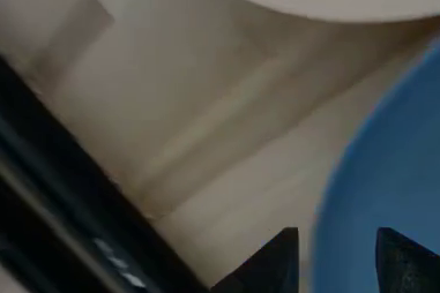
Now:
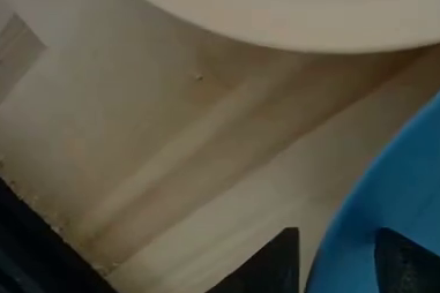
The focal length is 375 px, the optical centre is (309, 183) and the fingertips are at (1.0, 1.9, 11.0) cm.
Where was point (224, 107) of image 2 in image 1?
[259, 73]
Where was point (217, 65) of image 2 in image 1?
[256, 34]
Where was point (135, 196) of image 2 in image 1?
[182, 153]
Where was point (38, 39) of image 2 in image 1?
[108, 13]
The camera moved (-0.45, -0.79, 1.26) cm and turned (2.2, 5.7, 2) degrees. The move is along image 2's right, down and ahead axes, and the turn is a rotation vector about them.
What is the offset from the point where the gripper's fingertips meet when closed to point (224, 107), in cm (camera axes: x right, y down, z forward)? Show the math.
In image 1: (259, 73)
Lens distortion: small
With the camera's turn undone = (259, 73) rotated by (-2.2, -5.7, -2) degrees = (218, 89)
Shift in y = 89 - 107 = -18 px
Pixels from centre = 89 - 183 = -94 px
Depth = (focal length * move down - pixels from centre * move ahead) / shift = (375 * (-0.79) - (-94) * 1.26) / (-18) = (-296.25 - (-118.44)) / (-18) = -177.81 / (-18) = 9.9 cm
Right of the camera = (x - centre x) * depth / focal length = (224 - 309) * 9.9 / 375 = -2.2 cm
Down from the camera = (y - centre y) * depth / focal length = (107 - 183) * 9.9 / 375 = -2.0 cm
From the fingertips = (right, down, depth) - fingertips = (-2.2, -2.0, 9.9) - (1.0, 1.9, 11.0) = (-3.2, -3.9, -1.1) cm
Between the fingers? no
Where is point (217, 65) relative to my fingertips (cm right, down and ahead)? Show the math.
In image 1: (256, 34)
Lens distortion: small
With the camera's turn undone = (256, 34) rotated by (-2.2, -5.7, -2) degrees = (213, 50)
Shift in y = 50 - 65 = -15 px
Pixels from centre = 50 - 183 = -133 px
Depth = (focal length * move down - pixels from centre * move ahead) / shift = (375 * (-0.79) - (-133) * 1.26) / (-15) = (-296.25 - (-167.58)) / (-15) = -128.67 / (-15) = 8.6 cm
Right of the camera = (x - centre x) * depth / focal length = (217 - 309) * 8.6 / 375 = -2.1 cm
Down from the camera = (y - centre y) * depth / focal length = (65 - 183) * 8.6 / 375 = -2.7 cm
From the fingertips = (right, down, depth) - fingertips = (-2.1, -2.7, 8.6) - (1.0, 1.9, 11.0) = (-3.1, -4.6, -2.4) cm
Between the fingers? no
